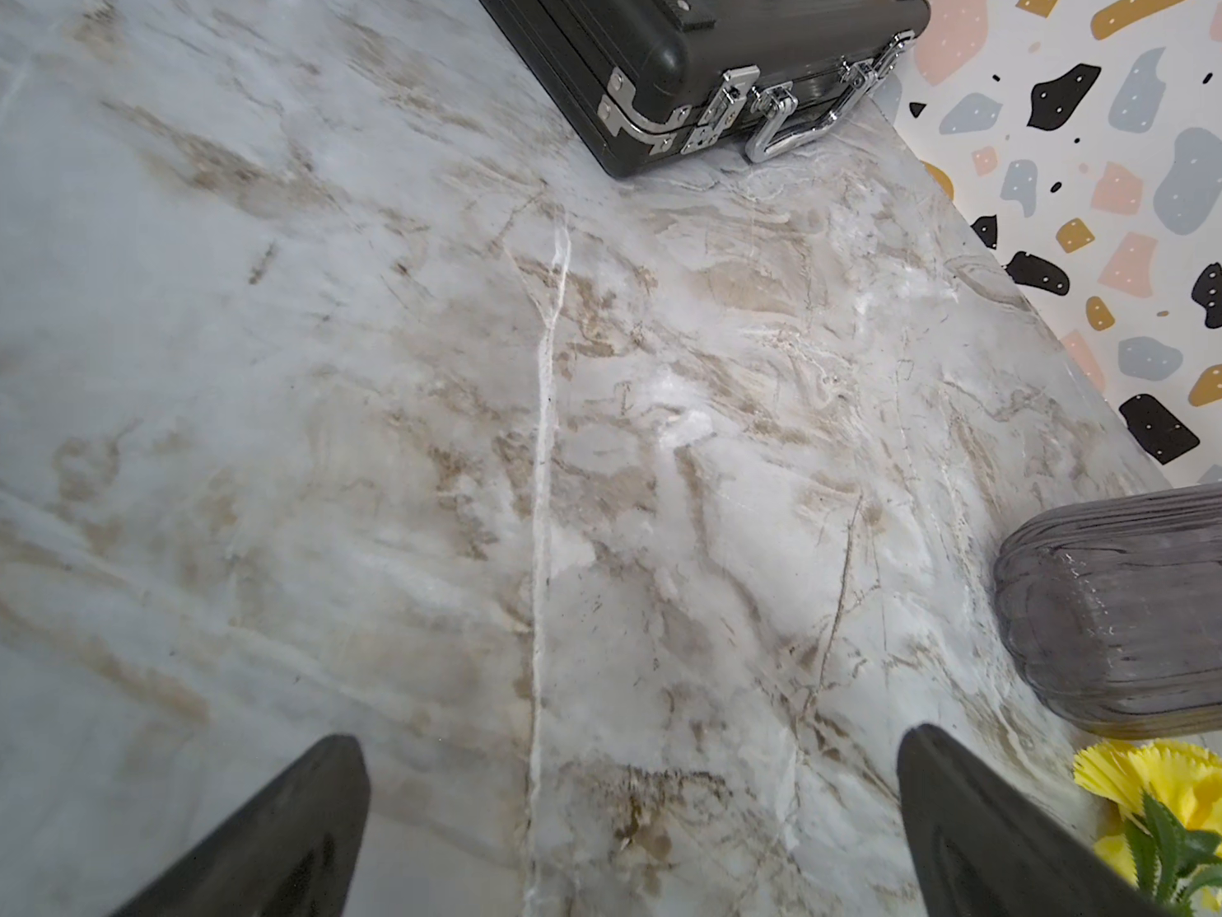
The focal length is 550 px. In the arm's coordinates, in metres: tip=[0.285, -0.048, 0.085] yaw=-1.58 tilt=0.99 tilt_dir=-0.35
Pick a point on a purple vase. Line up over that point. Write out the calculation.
Purple vase: at (1219, 605)
Spot straight below the gripper: (505, 743)
Gap right in the image ≈ 0.253 m
Gap up in the image ≈ 0.043 m
Image right, in the arm's axes = (cos(yaw), sin(yaw)) = (cos(-1.58), sin(-1.58)) = (-0.009, -1.000)
Image up, in the arm's axes = (-sin(yaw), cos(yaw)) = (1.000, -0.009)
Move = gap right × image right + gap up × image up = 0.253 × (-0.009, -1.000) + 0.043 × (1.000, -0.009) = (0.041, -0.253) m
New position = tip + move = (0.285, -0.048) + (0.041, -0.253) = (0.326, -0.301) m
Distance to move = √(0.041² + (-0.253)²) = 0.256 m
Lined up before moving (within 0.02 m)? 0.256 ≥ 0.02, so no
